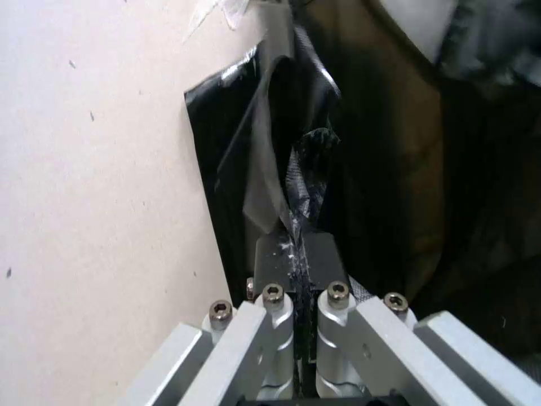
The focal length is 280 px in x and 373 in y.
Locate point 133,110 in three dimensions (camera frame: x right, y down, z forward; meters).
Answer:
(-0.152, -0.080, 0.303)

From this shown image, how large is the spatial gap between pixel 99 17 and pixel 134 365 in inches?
12.32

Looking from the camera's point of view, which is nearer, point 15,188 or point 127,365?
point 15,188

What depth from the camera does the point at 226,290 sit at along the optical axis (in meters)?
0.380

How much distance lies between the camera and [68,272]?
309mm

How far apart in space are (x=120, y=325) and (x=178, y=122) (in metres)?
0.204

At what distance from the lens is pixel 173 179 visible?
0.329 meters

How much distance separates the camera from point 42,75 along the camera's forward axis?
270 mm

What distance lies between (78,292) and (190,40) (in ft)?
0.836

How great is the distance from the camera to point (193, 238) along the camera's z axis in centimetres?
35.3

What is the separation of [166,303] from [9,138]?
211mm

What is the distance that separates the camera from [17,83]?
0.873ft

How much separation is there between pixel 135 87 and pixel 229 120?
106 mm

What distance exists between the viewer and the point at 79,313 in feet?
1.059

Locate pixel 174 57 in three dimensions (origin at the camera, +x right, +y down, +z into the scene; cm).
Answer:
(-10.8, -12.5, 30.7)

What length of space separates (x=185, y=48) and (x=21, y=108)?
0.168 m

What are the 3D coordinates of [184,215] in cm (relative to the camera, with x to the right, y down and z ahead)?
(-10.7, 0.9, 34.2)

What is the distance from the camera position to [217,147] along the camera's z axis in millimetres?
326

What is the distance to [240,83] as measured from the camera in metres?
0.319
